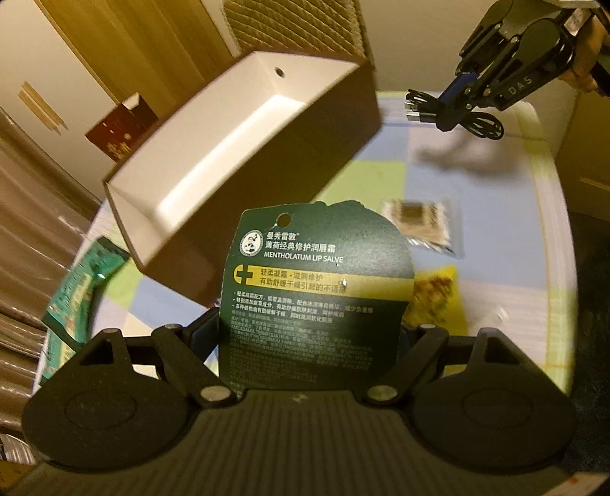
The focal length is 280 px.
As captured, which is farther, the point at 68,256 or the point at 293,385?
the point at 68,256

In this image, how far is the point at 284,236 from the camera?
134 mm

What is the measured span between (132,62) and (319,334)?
793 mm

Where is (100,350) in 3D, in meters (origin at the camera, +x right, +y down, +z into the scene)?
(-0.065, 0.035, 0.071)

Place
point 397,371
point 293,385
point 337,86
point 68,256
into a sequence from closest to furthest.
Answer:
point 397,371 < point 293,385 < point 337,86 < point 68,256

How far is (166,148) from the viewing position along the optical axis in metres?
0.413

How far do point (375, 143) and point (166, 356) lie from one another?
14.49 inches

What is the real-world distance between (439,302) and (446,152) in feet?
0.671

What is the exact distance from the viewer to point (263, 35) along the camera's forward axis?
729mm

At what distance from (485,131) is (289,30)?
77.1 centimetres

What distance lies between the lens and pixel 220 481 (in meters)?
0.034

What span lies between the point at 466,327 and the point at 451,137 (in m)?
0.252

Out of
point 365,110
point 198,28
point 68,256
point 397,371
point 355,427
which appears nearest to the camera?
point 355,427

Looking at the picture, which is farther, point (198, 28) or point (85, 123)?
point (198, 28)

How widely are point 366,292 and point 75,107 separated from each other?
36.33 inches

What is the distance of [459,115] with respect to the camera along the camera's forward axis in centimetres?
19.9

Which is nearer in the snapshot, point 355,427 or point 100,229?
point 355,427

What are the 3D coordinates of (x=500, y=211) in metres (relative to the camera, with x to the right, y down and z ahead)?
(0.224, -0.036, 0.260)

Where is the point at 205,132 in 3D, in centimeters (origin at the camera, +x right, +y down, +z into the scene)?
(-16.3, -19.1, 44.8)

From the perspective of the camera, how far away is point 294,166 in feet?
0.974

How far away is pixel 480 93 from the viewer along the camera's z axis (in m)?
0.162

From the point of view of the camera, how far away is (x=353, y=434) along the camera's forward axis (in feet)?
0.153

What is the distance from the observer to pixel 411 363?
0.072 m
